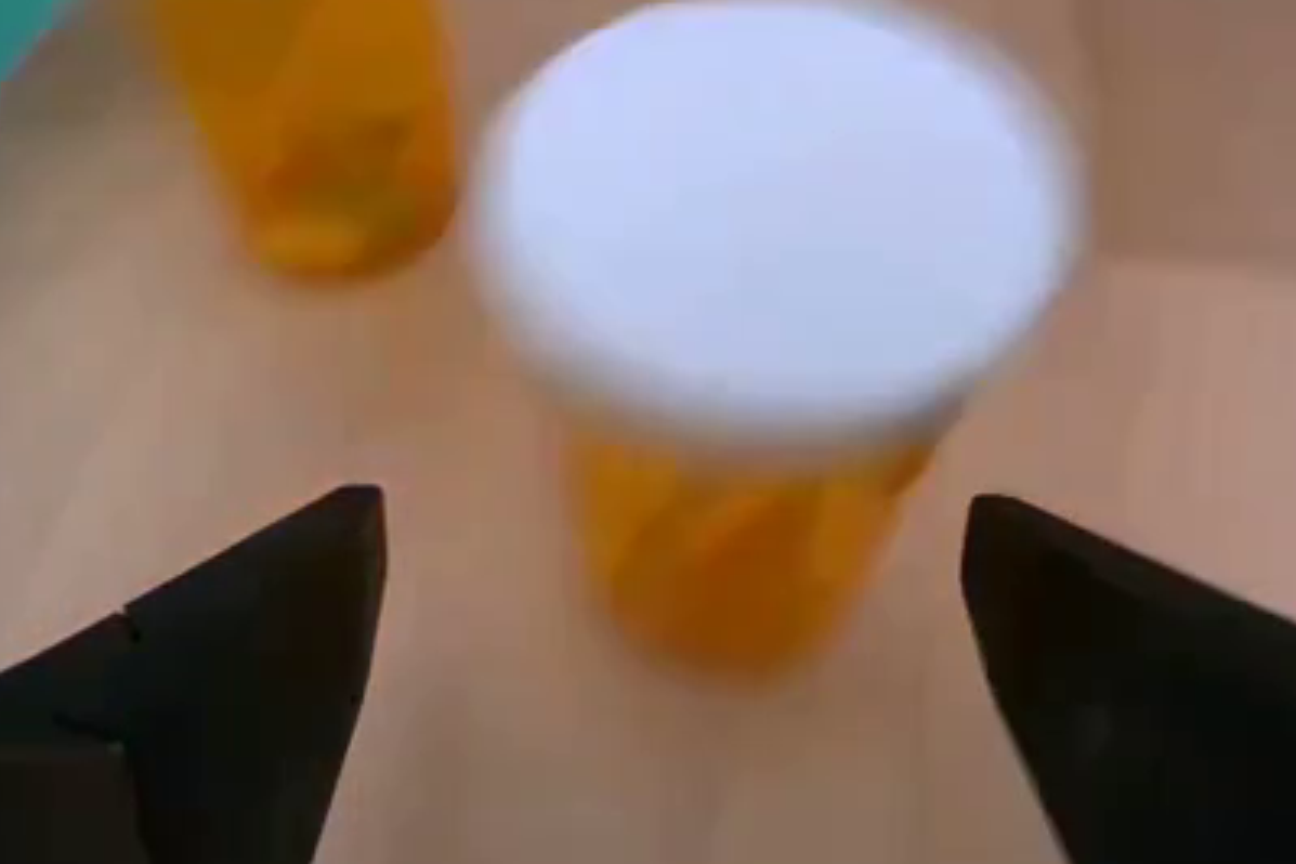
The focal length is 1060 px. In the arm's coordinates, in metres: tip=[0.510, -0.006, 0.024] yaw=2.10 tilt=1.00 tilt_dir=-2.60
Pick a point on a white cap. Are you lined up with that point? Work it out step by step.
White cap: at (777, 193)
Where the gripper would land, going straight down: (678, 548)
Offset right in the image: about 0.008 m
Offset up in the image: about 0.018 m
Image right, in the arm's axes = (cos(yaw), sin(yaw)) = (cos(2.10), sin(2.10)) = (-0.505, 0.863)
Image up, in the arm's axes = (-sin(yaw), cos(yaw)) = (-0.863, -0.505)
Move = offset right * image right + offset up * image up = 0.008 * (-0.505, 0.863) + 0.018 * (-0.863, -0.505) = (-0.020, -0.002) m
Goal = tip + move = (0.510, -0.006) + (-0.020, -0.002) = (0.490, -0.008) m
Length of the move = sqrt((-0.020)^2 + (-0.002)^2) = 0.02010 m
Lined up (within 0.02 m)? 0.02010 >= 0.02, so no
